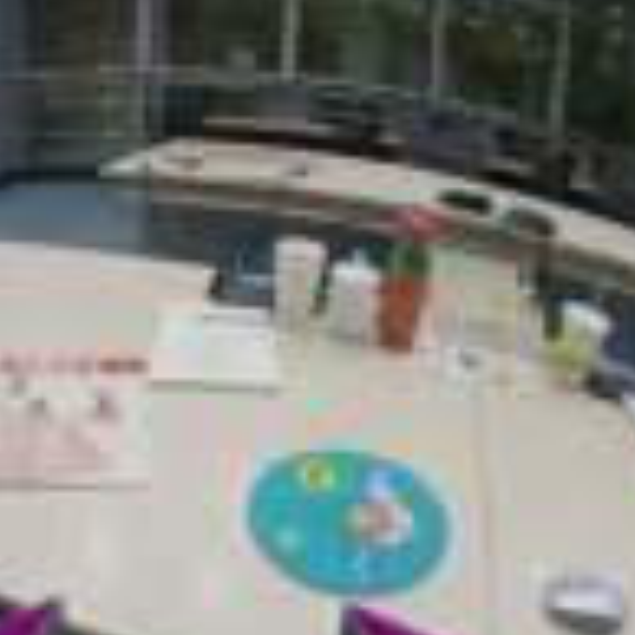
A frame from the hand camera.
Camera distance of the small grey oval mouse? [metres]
Close to 0.475m.
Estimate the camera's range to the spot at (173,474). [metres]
0.603m from the camera.
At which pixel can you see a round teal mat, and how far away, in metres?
(343,513), 0.586m
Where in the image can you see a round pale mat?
I can't tell, because I don't see any round pale mat.
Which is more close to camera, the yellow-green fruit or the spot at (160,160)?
This image doesn't seem to have a yellow-green fruit in it.
